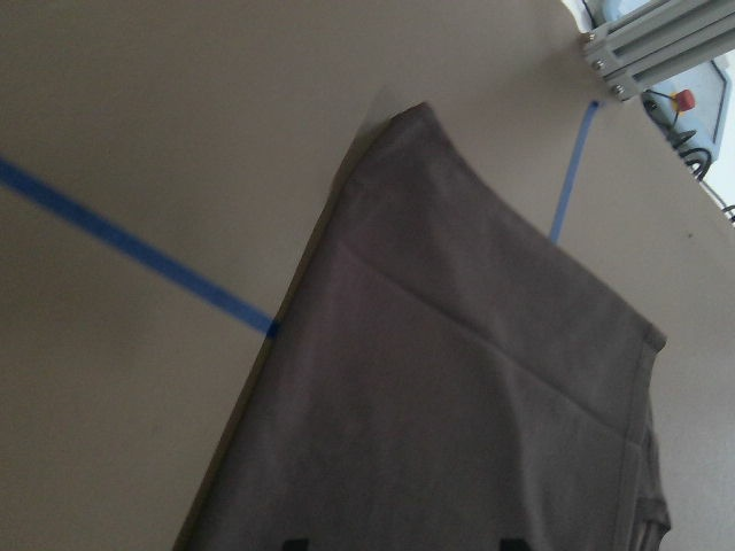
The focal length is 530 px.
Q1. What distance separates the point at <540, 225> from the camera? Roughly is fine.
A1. 398 millimetres or so.

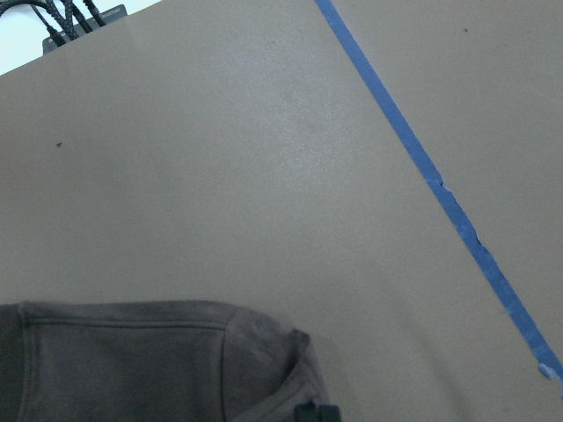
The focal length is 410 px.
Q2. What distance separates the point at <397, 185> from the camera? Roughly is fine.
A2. 259 millimetres or so.

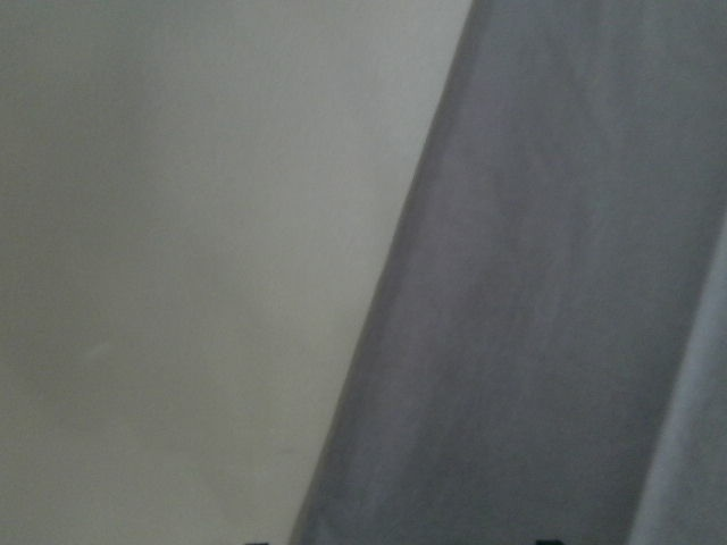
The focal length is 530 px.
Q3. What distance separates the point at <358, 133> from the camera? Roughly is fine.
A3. 162 millimetres or so.

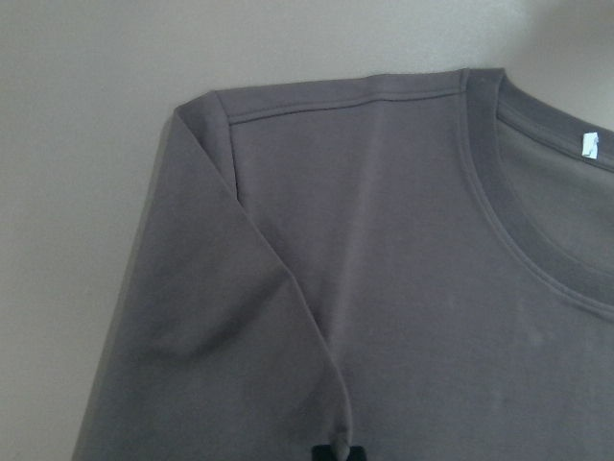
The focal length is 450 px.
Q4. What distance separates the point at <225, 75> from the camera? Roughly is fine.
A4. 218 millimetres or so.

